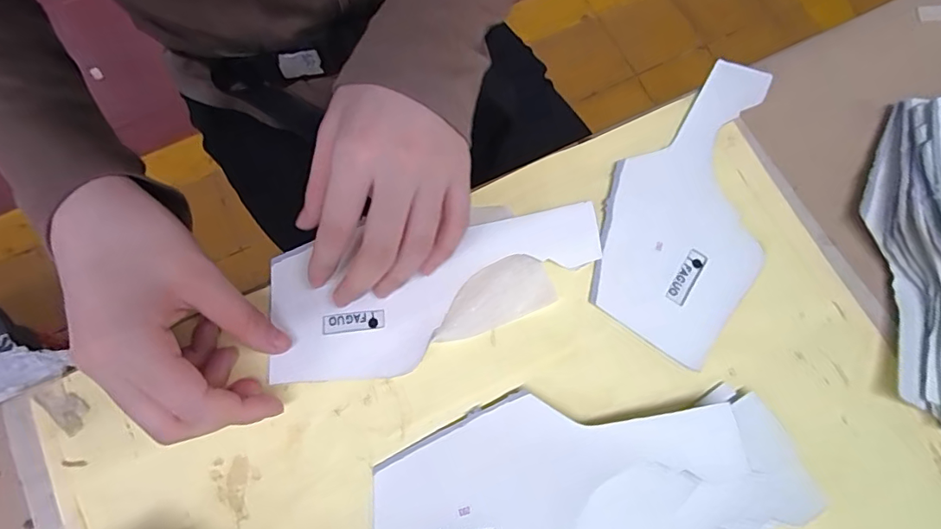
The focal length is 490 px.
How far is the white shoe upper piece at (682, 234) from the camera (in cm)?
30.5
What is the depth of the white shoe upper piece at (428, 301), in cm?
28.3
